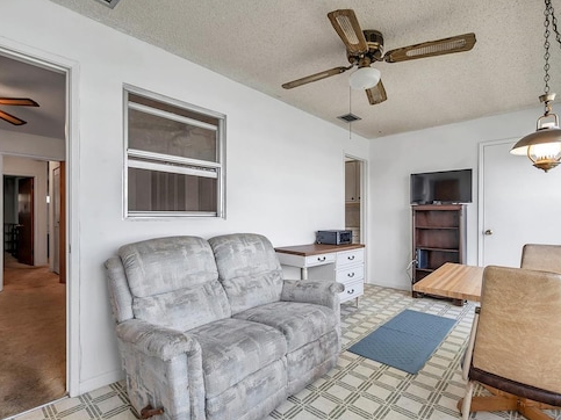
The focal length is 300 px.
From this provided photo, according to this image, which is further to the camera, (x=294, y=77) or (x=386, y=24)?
(x=294, y=77)

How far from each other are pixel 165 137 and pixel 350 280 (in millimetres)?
2601

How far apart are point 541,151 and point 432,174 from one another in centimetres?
286

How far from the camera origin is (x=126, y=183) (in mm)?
2253

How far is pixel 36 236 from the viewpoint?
21.2 feet

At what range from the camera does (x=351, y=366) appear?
7.96 feet

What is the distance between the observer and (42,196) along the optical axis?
21.0ft

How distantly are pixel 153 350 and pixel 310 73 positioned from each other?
2.71 meters

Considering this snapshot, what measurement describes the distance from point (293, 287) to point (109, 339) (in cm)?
147

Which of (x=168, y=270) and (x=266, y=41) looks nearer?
(x=168, y=270)

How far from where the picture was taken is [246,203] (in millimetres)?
3171

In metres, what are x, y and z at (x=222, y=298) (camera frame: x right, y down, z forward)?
(-0.44, 0.66, 2.21)

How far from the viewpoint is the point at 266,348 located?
1727 millimetres

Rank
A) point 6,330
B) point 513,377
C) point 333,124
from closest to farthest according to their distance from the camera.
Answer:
1. point 513,377
2. point 6,330
3. point 333,124

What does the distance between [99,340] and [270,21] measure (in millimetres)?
2553

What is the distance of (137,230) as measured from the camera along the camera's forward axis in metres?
2.27

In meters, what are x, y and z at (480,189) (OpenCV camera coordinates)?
(2.74, -0.27, 4.47)

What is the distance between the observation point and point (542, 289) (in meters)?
1.35

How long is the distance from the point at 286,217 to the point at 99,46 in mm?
2442

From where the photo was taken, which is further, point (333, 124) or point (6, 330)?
point (333, 124)

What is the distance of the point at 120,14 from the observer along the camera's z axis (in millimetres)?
2039

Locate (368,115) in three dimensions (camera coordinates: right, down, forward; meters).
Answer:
(1.17, -1.27, 4.26)

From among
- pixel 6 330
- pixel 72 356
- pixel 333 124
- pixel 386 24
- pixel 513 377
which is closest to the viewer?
pixel 513 377
